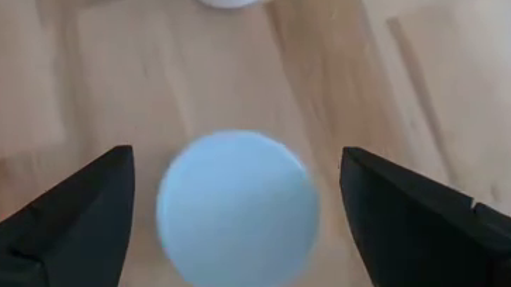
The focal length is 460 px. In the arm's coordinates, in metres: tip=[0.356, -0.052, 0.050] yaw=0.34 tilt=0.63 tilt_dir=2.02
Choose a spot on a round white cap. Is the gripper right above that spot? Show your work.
Round white cap: pixel (238, 196)
Going straight down, the gripper lands at: (245, 161)
Offset right in the image ≈ -0.002 m
Offset up in the image ≈ -0.008 m
Image right, in the arm's axes = (cos(yaw), sin(yaw)) = (cos(0.34), sin(0.34)) = (0.943, 0.333)
Image up, in the arm's axes = (-sin(yaw), cos(yaw)) = (-0.333, 0.943)
Move = offset right × image right + offset up × image up = -0.002 × (0.943, 0.333) + (-0.008) × (-0.333, 0.943) = (0.001, -0.008) m
Goal = tip + move = (0.356, -0.052) + (0.001, -0.008) = (0.357, -0.060) m
Distance to move = √(0.001² + (-0.008)²) = 0.008 m
Lined up (within 0.02 m)? 0.008 < 0.02, so yes
